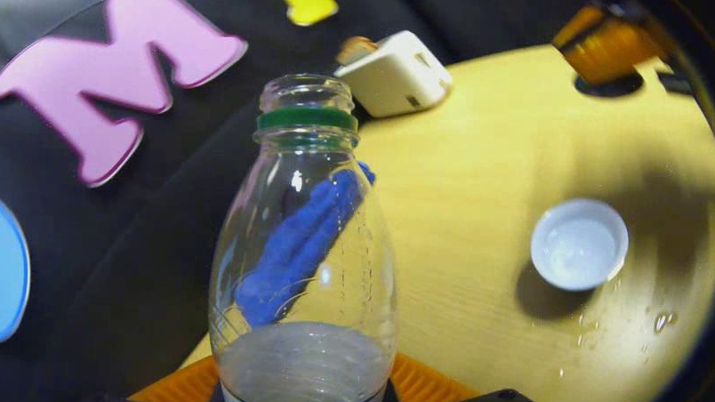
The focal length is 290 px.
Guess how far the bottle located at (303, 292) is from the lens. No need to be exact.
72 mm
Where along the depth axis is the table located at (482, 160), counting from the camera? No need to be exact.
286 mm
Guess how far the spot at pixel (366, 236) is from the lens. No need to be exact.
81 mm
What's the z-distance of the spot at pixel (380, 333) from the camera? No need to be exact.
79 mm
